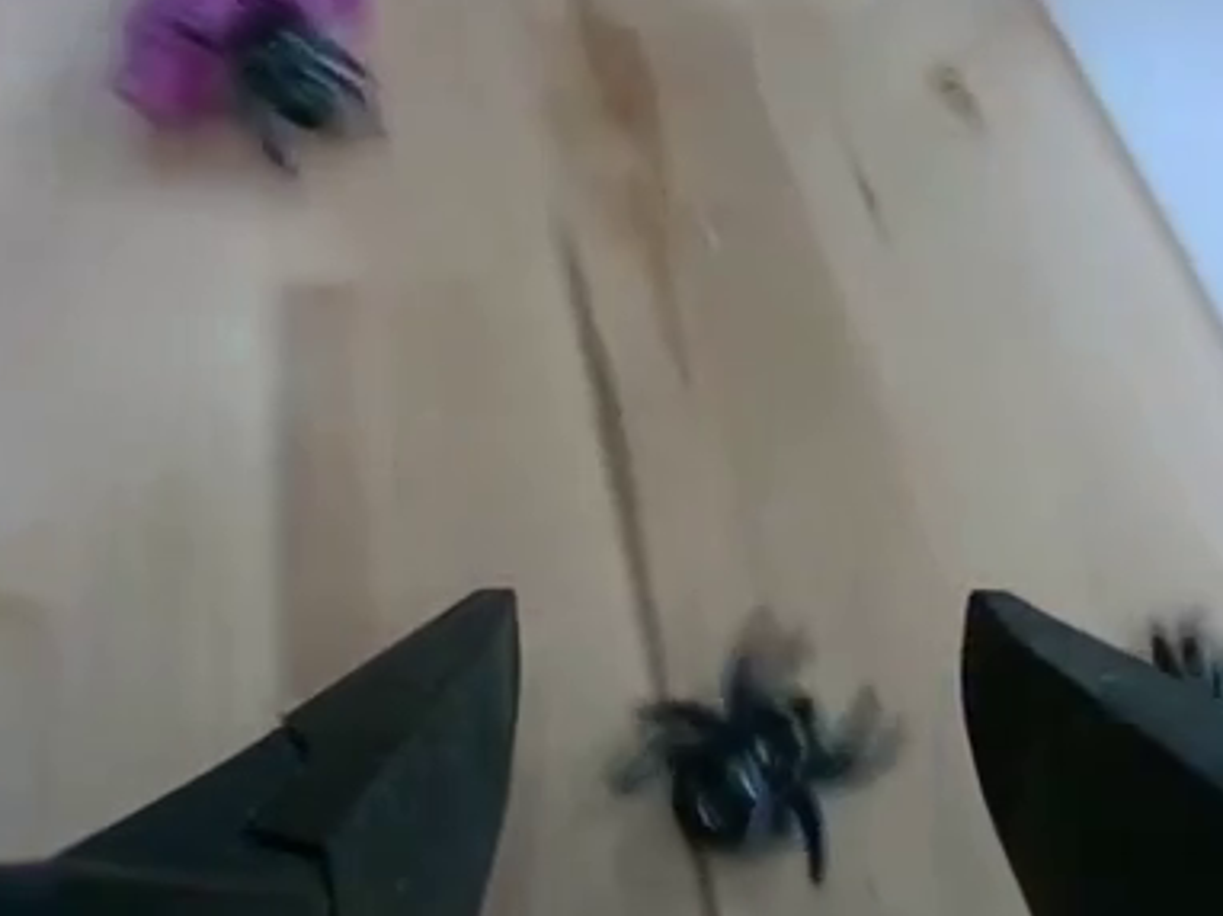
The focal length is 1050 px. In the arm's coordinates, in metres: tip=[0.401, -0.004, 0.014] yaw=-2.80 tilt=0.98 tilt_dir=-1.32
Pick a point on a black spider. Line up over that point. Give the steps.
Black spider: pixel (753, 767)
Spot straight below the gripper: (724, 731)
Offset right in the picture ~ 0.003 m
Offset up in the picture ~ -0.004 m
Picture right, in the arm's axes = (cos(yaw), sin(yaw)) = (cos(-2.80), sin(-2.80)) = (-0.942, -0.335)
Picture up, in the arm's axes = (-sin(yaw), cos(yaw)) = (0.335, -0.942)
Move = offset right * picture right + offset up * picture up = 0.003 * (-0.942, -0.335) + (-0.004) * (0.335, -0.942) = (-0.004, 0.003) m
Goal = tip + move = (0.401, -0.004) + (-0.004, 0.003) = (0.397, -0.001) m
Distance to move = sqrt((-0.004)**2 + 0.003**2) = 0.005 m
Already lined up (within 0.02 m)? 0.005 < 0.02, so yes
